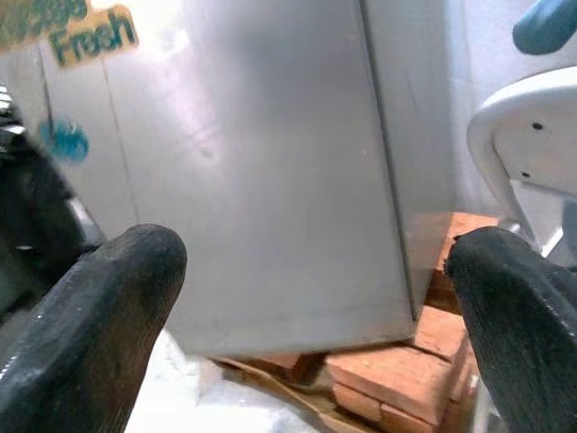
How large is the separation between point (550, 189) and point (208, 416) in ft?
2.88

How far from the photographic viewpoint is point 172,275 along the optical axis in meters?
0.09

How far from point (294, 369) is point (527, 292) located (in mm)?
939

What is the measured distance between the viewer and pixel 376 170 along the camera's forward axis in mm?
552

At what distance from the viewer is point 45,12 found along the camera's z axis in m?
0.48

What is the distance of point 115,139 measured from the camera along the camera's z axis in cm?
57.7

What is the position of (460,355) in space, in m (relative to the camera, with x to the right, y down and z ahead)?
(0.299, 0.243, 0.750)

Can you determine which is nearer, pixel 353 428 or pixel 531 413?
pixel 531 413

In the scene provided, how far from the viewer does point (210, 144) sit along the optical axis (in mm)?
557

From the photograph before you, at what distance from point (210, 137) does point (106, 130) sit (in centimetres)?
14.4

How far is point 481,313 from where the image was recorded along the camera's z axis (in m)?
0.09

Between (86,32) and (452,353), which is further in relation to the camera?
(452,353)

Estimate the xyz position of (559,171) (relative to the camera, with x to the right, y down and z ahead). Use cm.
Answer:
(22.8, -3.8, 36.6)

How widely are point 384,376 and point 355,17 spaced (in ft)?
1.92

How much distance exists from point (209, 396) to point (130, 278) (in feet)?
3.48

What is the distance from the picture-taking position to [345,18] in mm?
460

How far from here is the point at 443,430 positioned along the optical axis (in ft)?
2.41

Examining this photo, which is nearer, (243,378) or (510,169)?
(510,169)

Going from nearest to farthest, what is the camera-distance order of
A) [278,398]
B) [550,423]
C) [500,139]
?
[550,423] < [500,139] < [278,398]

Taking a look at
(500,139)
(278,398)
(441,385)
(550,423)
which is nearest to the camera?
(550,423)

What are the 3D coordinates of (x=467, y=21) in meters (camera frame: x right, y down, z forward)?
(0.321, -0.349, 0.781)

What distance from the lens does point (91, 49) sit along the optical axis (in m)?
0.50

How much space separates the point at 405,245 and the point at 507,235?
558mm
